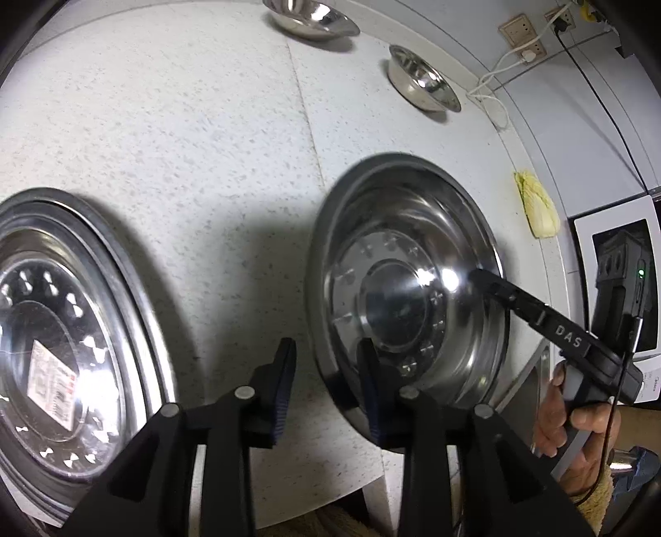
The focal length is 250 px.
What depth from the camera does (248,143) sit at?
0.494ft

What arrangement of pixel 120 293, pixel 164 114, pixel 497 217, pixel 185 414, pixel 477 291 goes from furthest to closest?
pixel 497 217, pixel 477 291, pixel 164 114, pixel 120 293, pixel 185 414

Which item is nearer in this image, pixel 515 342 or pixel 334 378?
pixel 334 378

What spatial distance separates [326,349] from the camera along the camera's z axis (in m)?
0.10

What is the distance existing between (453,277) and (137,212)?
8.77 inches

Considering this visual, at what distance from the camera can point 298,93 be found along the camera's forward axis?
17.8cm

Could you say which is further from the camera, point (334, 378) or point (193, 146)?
point (193, 146)

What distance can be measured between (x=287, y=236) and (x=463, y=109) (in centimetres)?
45.5

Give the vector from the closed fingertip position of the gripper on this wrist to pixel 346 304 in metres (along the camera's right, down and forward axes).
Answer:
(0.012, -0.018, 0.027)

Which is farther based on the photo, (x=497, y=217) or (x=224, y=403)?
(x=497, y=217)

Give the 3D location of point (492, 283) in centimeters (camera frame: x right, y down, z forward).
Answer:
(12.6, 0.4, 16.4)

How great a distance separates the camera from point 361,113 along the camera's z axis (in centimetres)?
20.8

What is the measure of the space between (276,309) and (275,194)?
0.07 meters

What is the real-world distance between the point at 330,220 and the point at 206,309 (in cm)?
7.9

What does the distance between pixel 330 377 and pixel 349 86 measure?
268mm

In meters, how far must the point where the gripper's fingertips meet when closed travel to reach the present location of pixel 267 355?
0.04

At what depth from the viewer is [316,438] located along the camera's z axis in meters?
0.14

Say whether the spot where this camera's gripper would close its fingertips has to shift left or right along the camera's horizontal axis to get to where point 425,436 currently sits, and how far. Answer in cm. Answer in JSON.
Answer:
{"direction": "right", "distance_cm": 2.7}

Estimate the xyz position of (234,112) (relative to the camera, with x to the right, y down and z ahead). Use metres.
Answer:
(-0.068, -0.121, 0.149)

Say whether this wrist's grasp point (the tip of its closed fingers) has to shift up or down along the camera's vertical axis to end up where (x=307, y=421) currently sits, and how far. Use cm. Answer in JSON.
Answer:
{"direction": "down", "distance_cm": 5.2}

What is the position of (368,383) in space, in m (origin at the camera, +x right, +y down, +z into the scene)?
(0.015, 0.040, 0.089)

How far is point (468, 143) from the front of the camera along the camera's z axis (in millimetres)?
314

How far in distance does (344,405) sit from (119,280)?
12.5 cm

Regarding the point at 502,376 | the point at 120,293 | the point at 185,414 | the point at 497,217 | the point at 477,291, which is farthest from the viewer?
the point at 497,217

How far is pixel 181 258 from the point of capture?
0.12 m

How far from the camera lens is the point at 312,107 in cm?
18.1

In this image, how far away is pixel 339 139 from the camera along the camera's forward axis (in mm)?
187
